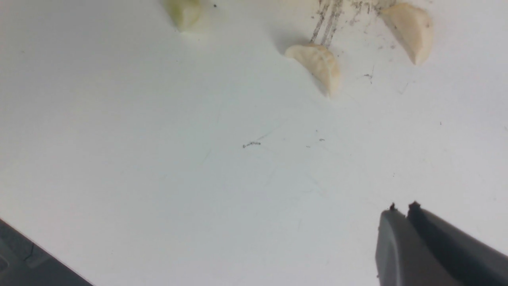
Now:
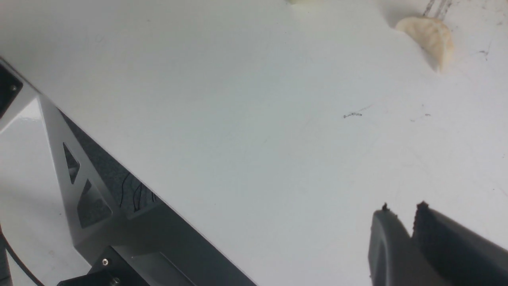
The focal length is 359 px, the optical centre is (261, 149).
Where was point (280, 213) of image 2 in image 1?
[184, 255]
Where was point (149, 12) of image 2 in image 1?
[22, 42]
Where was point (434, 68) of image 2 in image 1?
[324, 93]
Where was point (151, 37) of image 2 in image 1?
[26, 69]
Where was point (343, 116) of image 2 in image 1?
[242, 146]
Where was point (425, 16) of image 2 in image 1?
[312, 42]
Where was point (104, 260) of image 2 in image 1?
out of view
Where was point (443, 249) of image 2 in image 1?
on the gripper
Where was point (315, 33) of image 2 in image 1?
[207, 60]
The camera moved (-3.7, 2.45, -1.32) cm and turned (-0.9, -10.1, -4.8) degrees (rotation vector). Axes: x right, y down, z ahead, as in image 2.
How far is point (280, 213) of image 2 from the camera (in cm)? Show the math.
Match in image 1: (184, 255)
Lens distortion: small
Corrected for the turn = (184, 255) rotated by (0.9, 10.1, 4.8) degrees = (240, 242)
Disparity in x = 240 − 280 = -40 px
Pixels from centre = 240 − 261 = -21 px
Depth = (focal length × move right − pixels from centre × move ahead) / disparity = (359 × (-3.7) − (-21) × (-1.32)) / (-40) = (-1328.3 − 27.72) / (-40) = -1356.02 / (-40) = 33.9 cm
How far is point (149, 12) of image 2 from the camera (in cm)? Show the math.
Match in image 1: (22, 42)
Lens distortion: small
Corrected for the turn = (22, 42) rotated by (0.9, 10.1, 4.8) degrees = (112, 30)
Disparity in x = 112 − 149 = -37 px
Pixels from centre = 112 − 261 = -149 px
Depth = (focal length × move right − pixels from centre × move ahead) / disparity = (359 × (-3.7) − (-149) × (-1.32)) / (-37) = (-1328.3 − 196.68) / (-37) = -1524.98 / (-37) = 41.2 cm
